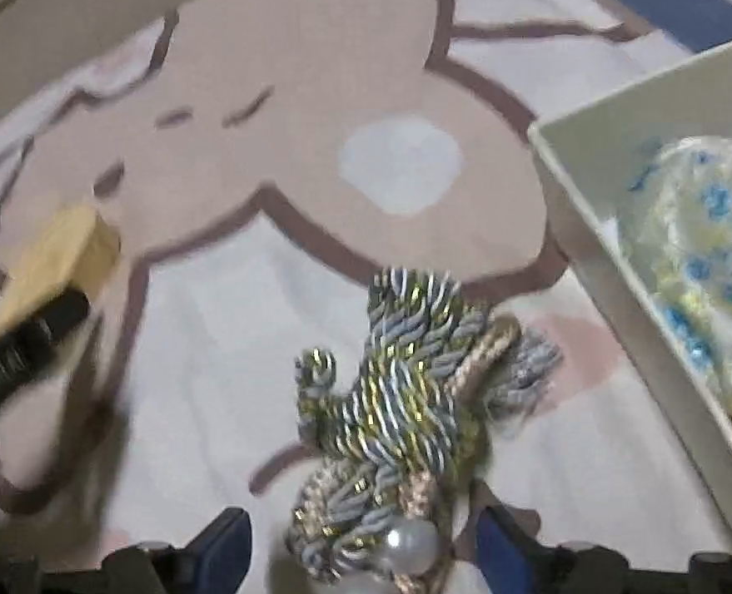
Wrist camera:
### i need the depth for the spot at (635, 409)
16.0 centimeters

### Give me the depth of the spot at (474, 249).
20.9 centimeters

### From where this photo was taken, how far away is the spot at (146, 325)?
24.2 centimeters

### I want the one farther from the camera, the spot at (611, 121) or the spot at (78, 309).
The spot at (78, 309)

### From where this photo was taken, how far away is the spot at (400, 305)?
16.4 centimeters

